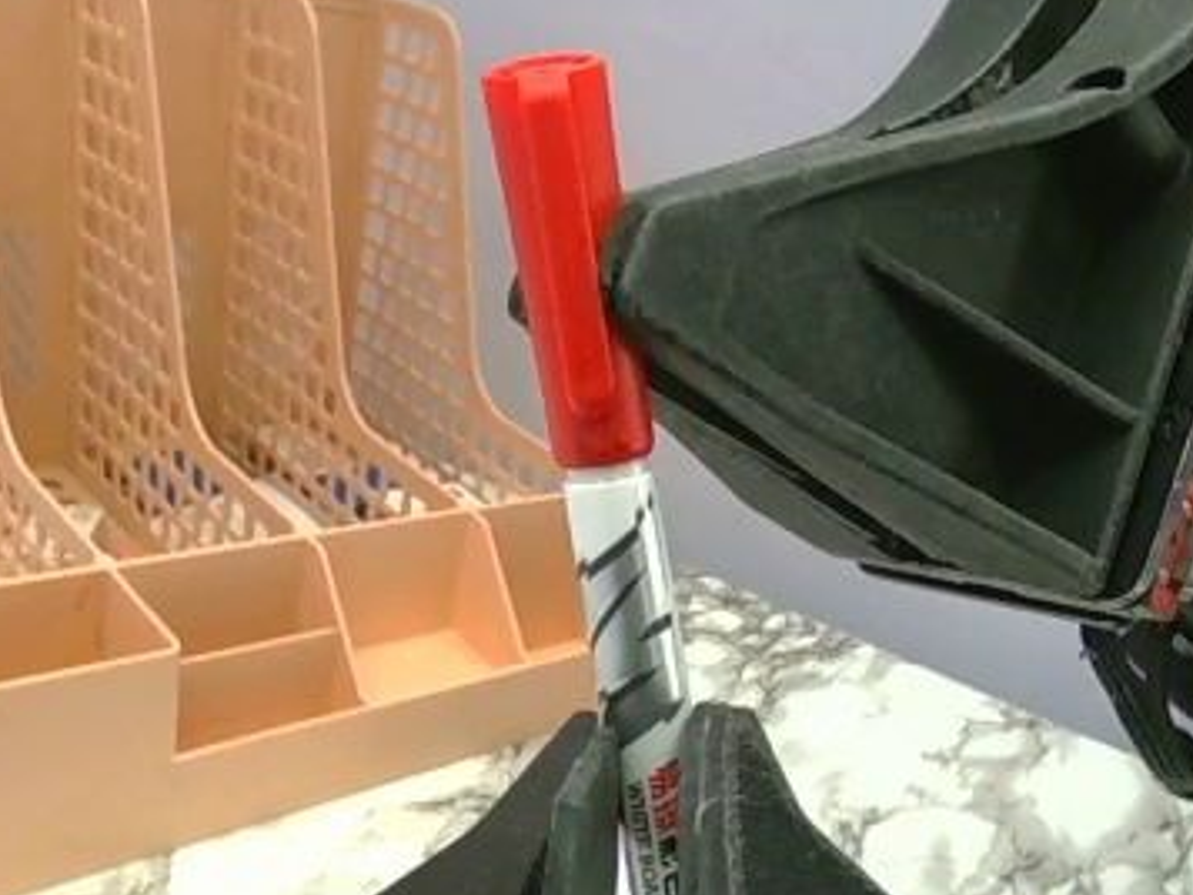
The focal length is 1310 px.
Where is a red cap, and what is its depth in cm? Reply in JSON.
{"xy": [553, 125], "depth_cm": 12.6}
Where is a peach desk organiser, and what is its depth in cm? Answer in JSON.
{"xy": [71, 242], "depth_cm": 65.5}
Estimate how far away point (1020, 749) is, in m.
0.687
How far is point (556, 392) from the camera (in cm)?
13.6
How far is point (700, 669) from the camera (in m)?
0.685
